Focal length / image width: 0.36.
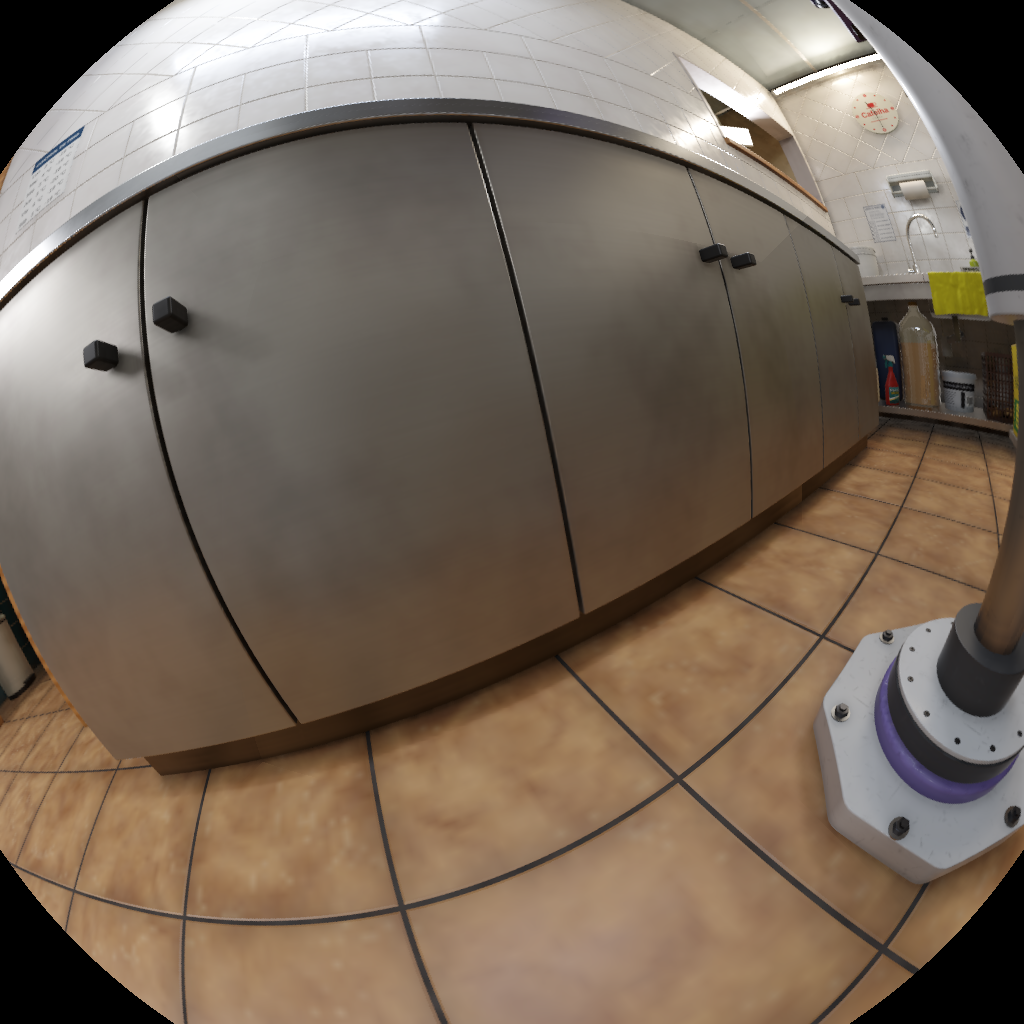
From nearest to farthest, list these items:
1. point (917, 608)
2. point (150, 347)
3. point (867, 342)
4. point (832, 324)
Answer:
point (150, 347)
point (917, 608)
point (832, 324)
point (867, 342)

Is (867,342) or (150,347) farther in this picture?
(867,342)

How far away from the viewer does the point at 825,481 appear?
902mm

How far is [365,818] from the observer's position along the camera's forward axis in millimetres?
323

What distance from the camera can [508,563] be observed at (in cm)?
43.6

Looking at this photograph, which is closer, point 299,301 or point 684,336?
point 299,301

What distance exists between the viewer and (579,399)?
1.398 feet

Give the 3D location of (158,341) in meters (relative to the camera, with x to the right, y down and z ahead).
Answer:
(-0.367, -0.177, 0.227)

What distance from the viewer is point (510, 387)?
0.39 m

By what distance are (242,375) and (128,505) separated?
0.657 feet

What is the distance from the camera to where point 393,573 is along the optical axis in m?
0.38

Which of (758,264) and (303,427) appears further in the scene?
(758,264)

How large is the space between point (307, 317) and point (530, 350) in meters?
0.25

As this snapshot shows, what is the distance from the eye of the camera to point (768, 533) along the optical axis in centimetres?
74.4

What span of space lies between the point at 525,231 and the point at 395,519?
1.213 ft

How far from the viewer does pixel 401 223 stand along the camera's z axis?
0.30m

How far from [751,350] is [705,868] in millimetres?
771

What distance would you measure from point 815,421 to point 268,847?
134.3cm

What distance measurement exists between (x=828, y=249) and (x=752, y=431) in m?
0.92

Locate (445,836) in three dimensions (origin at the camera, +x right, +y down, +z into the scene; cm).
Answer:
(-7.5, 36.5, 29.8)

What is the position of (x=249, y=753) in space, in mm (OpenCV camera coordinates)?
(-428, 394, 403)

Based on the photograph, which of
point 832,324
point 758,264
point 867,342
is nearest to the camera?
point 758,264

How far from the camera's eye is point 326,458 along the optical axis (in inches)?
13.12
